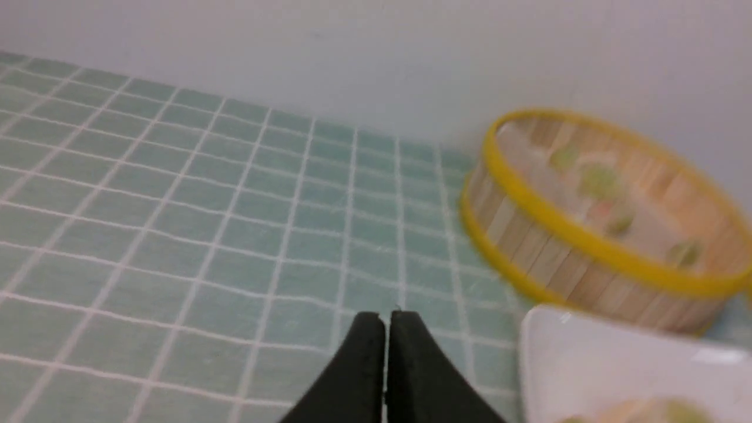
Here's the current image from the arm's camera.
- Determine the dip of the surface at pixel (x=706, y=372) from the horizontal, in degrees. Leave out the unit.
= 35
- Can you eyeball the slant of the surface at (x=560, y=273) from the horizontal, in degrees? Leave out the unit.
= 90
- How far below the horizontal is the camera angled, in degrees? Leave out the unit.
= 32
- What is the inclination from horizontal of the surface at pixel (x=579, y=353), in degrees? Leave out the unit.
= 19
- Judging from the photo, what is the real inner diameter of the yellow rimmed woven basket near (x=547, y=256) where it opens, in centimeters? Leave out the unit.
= 25.2
